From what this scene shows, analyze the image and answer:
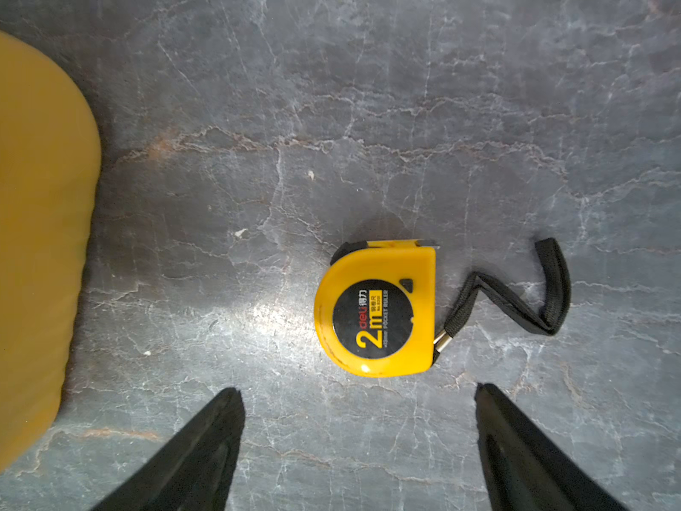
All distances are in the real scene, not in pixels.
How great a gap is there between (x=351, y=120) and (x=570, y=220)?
113 millimetres

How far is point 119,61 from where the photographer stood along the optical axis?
0.471 ft

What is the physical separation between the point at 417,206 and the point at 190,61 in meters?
0.13

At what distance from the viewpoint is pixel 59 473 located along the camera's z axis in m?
0.21

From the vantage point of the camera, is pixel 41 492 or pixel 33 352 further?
pixel 41 492

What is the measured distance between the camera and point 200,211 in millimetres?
155

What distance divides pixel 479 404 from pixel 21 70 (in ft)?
0.67

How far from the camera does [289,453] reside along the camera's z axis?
18.4 cm

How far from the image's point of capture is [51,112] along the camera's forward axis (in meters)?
0.12

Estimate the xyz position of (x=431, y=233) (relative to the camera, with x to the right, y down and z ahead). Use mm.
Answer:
(46, -11, 140)

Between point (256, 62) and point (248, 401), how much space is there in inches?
6.82

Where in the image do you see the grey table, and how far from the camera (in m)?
[528,132], 0.124 m

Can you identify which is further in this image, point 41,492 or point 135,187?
point 41,492

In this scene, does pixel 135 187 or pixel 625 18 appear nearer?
pixel 625 18

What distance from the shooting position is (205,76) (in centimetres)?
13.9

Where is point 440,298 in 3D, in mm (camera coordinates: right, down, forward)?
(53, 21, 147)

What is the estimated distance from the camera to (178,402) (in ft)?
0.61

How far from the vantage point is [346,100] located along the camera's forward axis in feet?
0.43
